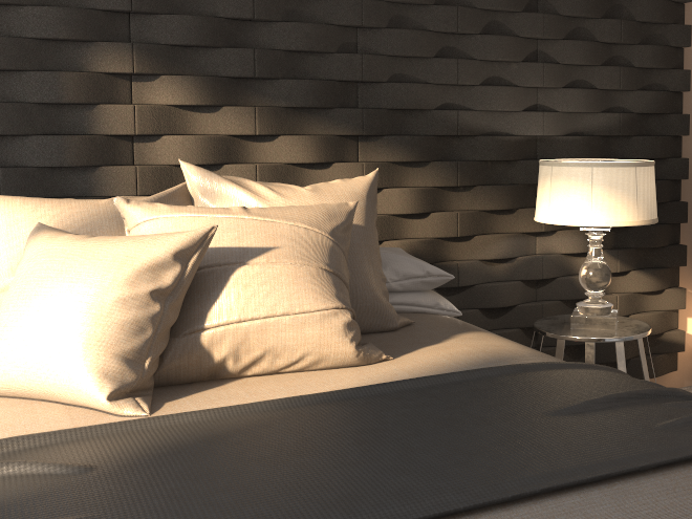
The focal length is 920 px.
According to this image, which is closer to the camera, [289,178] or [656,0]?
[289,178]

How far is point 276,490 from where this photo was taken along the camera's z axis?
5.08 ft

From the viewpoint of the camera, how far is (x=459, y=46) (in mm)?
3551

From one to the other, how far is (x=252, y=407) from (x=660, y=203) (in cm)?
266

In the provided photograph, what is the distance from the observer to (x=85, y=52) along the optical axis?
3052 millimetres

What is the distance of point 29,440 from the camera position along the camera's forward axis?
1.80 metres

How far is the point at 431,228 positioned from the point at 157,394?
65.1 inches

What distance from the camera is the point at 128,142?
3148mm

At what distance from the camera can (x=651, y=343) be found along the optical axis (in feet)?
13.4

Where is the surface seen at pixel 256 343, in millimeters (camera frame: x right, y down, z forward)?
(-207, 196, 2238)

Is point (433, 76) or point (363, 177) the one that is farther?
point (433, 76)

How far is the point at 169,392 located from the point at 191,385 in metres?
0.07

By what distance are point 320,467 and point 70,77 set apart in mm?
1853

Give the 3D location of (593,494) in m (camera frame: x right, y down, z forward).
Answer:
(0.42, 0.40, 1.56)

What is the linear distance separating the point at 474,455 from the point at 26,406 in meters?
1.02

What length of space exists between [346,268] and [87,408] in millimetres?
744

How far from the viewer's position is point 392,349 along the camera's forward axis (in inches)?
98.8

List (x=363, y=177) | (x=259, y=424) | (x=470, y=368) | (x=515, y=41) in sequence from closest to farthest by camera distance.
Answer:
(x=259, y=424)
(x=470, y=368)
(x=363, y=177)
(x=515, y=41)

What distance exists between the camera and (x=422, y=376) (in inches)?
83.0

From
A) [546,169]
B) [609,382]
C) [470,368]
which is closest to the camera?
[609,382]

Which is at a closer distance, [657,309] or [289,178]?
[289,178]

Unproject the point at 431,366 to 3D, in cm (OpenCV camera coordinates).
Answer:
(22, 27, 233)

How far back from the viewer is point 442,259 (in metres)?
3.63
